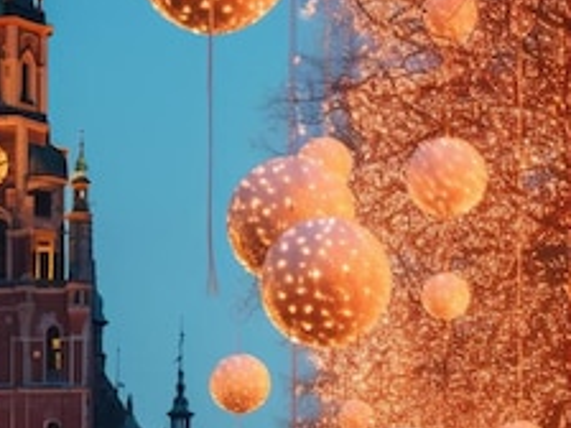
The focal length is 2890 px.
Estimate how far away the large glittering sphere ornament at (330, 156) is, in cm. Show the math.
Edges: (302, 146), (352, 178)
Physical size ≈ 33.5 cm
Size in pixels = sqrt((352 - 302)^2 + (178 - 146)^2) = 59 px
Depth = focal length * physical size / size in pixels = 2890 * 33.5 / 59 = 1640.9 cm
